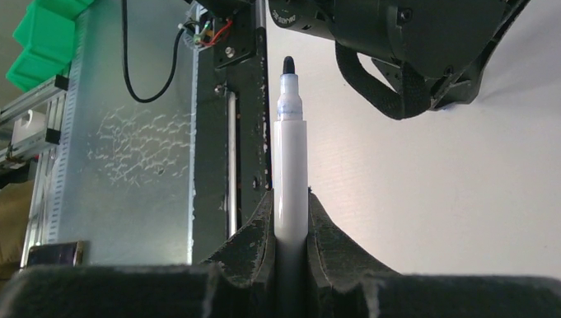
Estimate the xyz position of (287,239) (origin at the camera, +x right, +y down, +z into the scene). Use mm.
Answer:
(2, 22, 98)

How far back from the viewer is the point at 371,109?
36.9 centimetres

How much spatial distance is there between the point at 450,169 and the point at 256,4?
35.2 centimetres

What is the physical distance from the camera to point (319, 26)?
7.33 inches

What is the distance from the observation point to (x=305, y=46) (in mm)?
441

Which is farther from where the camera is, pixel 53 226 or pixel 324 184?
pixel 53 226

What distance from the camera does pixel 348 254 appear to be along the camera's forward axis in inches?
3.33

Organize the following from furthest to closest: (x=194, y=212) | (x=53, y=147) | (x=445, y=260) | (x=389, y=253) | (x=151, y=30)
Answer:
1. (x=53, y=147)
2. (x=151, y=30)
3. (x=194, y=212)
4. (x=389, y=253)
5. (x=445, y=260)

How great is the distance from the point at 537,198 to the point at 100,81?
0.72m

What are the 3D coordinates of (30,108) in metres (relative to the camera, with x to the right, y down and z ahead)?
(-0.567, -0.115, 0.823)

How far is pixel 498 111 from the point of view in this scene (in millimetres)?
301

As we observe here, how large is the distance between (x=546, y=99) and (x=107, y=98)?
667 millimetres

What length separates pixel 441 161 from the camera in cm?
31.8

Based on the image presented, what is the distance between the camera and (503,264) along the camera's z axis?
10.74 inches

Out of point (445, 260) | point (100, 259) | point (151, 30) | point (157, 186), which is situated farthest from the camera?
point (151, 30)

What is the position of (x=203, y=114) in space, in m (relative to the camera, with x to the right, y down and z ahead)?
(-0.107, -0.063, 0.506)

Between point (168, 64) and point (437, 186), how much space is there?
45.8cm

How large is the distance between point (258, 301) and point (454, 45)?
0.421 ft

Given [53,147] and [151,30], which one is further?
[53,147]

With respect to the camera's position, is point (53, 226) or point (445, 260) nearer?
point (445, 260)

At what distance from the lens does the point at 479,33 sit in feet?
0.46

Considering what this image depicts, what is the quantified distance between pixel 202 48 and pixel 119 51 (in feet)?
0.78

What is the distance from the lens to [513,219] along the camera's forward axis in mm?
276
